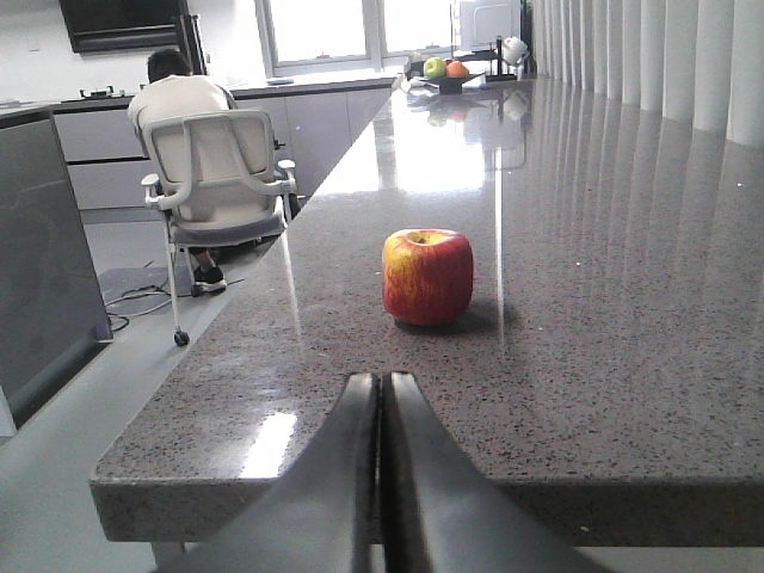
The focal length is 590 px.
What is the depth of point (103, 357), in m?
2.347
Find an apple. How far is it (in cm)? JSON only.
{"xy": [426, 278], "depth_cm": 40.0}
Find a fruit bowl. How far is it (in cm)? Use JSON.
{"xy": [448, 74], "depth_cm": 222.7}
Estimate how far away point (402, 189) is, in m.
0.862
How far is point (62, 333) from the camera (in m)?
2.198
